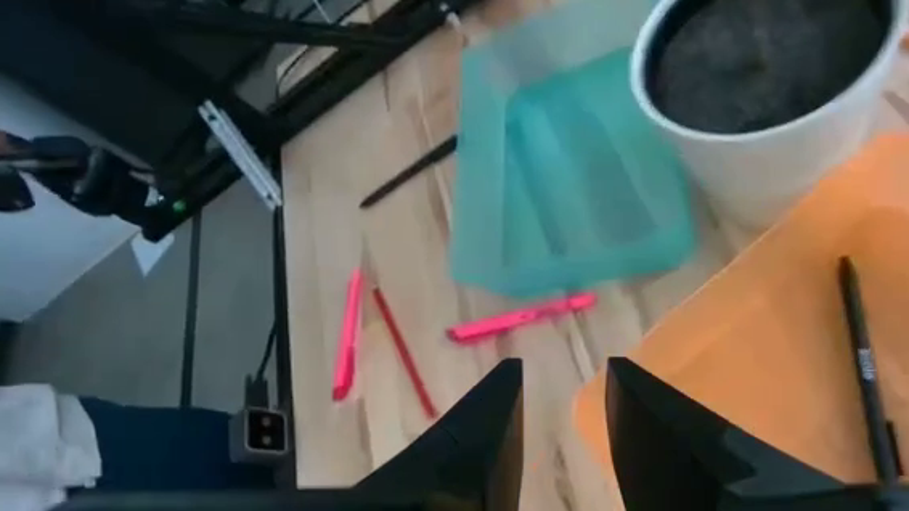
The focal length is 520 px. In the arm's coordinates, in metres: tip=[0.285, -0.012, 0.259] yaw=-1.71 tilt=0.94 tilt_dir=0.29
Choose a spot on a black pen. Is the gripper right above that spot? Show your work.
Black pen: pixel (880, 428)
Where the gripper would land: (752, 491)
Offset right in the image ≈ 0.075 m
Offset up in the image ≈ 0.031 m
Image right, in the arm's axes = (cos(yaw), sin(yaw)) = (cos(-1.71), sin(-1.71)) = (-0.139, -0.990)
Image up, in the arm's axes = (-sin(yaw), cos(yaw)) = (0.990, -0.139)
Move = offset right * image right + offset up * image up = 0.075 * (-0.139, -0.990) + 0.031 * (0.990, -0.139) = (0.020, -0.079) m
New position = tip + move = (0.285, -0.012) + (0.020, -0.079) = (0.305, -0.091) m
Distance to move = sqrt(0.020^2 + (-0.079)^2) = 0.081 m
Lined up (within 0.02 m)? 0.081 >= 0.02, so no
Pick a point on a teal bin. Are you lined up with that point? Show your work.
Teal bin: pixel (572, 222)
Where the gripper would land: (752, 491)
Offset right in the image ≈ -0.106 m
Offset up in the image ≈ 0.225 m
Image right, in the arm's axes = (cos(yaw), sin(yaw)) = (cos(-1.71), sin(-1.71)) = (-0.139, -0.990)
Image up, in the arm's axes = (-sin(yaw), cos(yaw)) = (0.990, -0.139)
Move = offset right * image right + offset up * image up = -0.106 * (-0.139, -0.990) + 0.225 * (0.990, -0.139) = (0.237, 0.074) m
New position = tip + move = (0.285, -0.012) + (0.237, 0.074) = (0.522, 0.062) m
Distance to move = sqrt(0.237^2 + 0.074^2) = 0.248 m
Lined up (within 0.02 m)? 0.248 >= 0.02, so no
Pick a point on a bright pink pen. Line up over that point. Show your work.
Bright pink pen: pixel (490, 327)
Where the gripper would land: (752, 491)
Offset right in the image ≈ -0.184 m
Offset up in the image ≈ 0.141 m
Image right, in the arm's axes = (cos(yaw), sin(yaw)) = (cos(-1.71), sin(-1.71)) = (-0.139, -0.990)
Image up, in the arm's axes = (-sin(yaw), cos(yaw)) = (0.990, -0.139)
Move = offset right * image right + offset up * image up = -0.184 * (-0.139, -0.990) + 0.141 * (0.990, -0.139) = (0.165, 0.163) m
New position = tip + move = (0.285, -0.012) + (0.165, 0.163) = (0.450, 0.151) m
Distance to move = sqrt(0.165^2 + 0.163^2) = 0.232 m
Lined up to begin with (within 0.02 m)? 0.232 >= 0.02, so no
